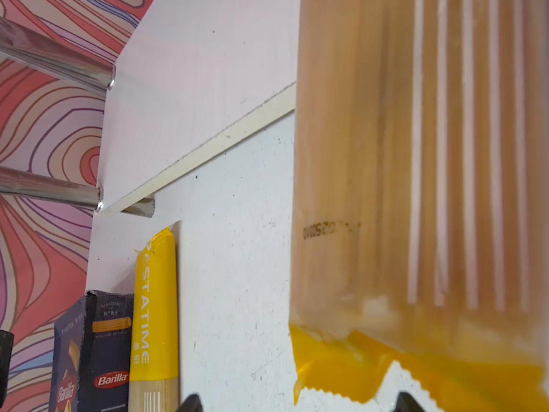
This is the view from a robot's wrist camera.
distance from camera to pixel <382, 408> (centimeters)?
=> ~16.2 cm
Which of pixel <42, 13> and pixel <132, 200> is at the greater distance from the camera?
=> pixel <42, 13>
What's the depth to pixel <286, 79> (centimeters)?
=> ~16.9 cm
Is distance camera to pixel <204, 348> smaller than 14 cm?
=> nope
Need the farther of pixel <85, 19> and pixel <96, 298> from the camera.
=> pixel <85, 19>
